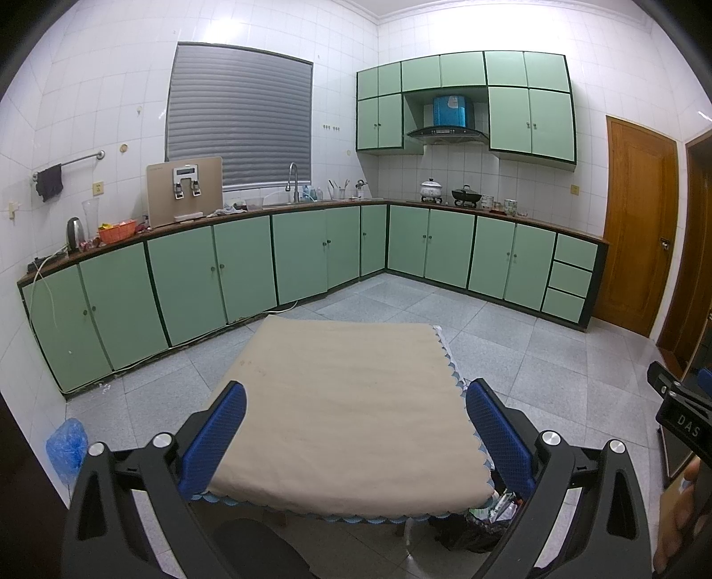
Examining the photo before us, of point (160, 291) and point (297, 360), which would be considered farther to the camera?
point (160, 291)

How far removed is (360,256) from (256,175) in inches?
47.43

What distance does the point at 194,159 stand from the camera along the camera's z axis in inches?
52.96

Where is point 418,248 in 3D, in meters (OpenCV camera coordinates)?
(0.601, -0.522, 2.537)

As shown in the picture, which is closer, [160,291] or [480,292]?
[160,291]

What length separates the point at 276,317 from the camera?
2.869 feet

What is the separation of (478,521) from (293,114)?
2.875 meters

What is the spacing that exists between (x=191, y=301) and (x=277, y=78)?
204.4 cm

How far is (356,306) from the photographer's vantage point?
2137 mm

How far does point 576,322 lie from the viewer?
5.535 ft

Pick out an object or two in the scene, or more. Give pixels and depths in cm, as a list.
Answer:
- bare cloth-covered tabletop (347,401): 53.4 cm

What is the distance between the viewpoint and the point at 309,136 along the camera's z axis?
2.244 m

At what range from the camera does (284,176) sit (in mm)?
2206

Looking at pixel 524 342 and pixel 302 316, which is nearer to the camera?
pixel 524 342

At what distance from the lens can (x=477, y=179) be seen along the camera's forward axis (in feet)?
7.773

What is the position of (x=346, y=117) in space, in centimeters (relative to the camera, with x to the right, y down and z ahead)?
(-10.4, -202.9, 248.1)

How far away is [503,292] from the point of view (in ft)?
6.877

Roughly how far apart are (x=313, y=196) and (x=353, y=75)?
162.1cm
